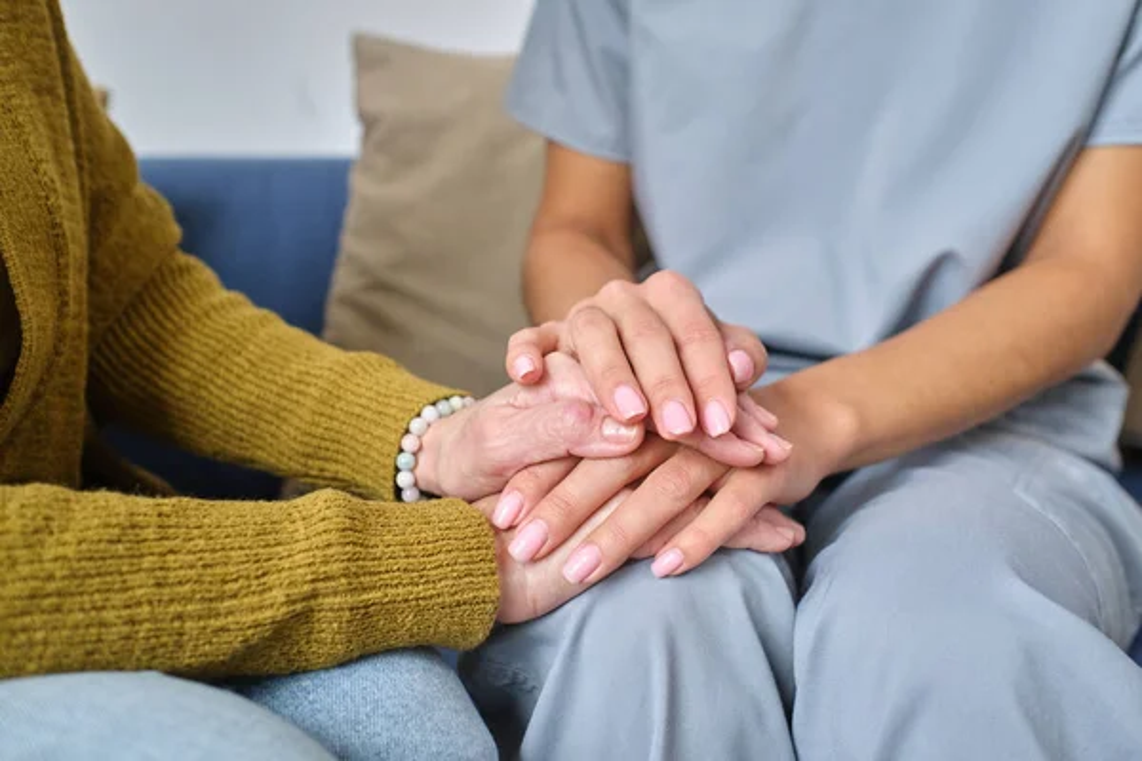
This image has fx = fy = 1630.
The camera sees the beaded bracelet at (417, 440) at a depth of one hundred three centimetres.
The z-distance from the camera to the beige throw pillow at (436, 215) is one hundred forty-eight centimetres.
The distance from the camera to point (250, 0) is one hundred eighty-two centimetres.
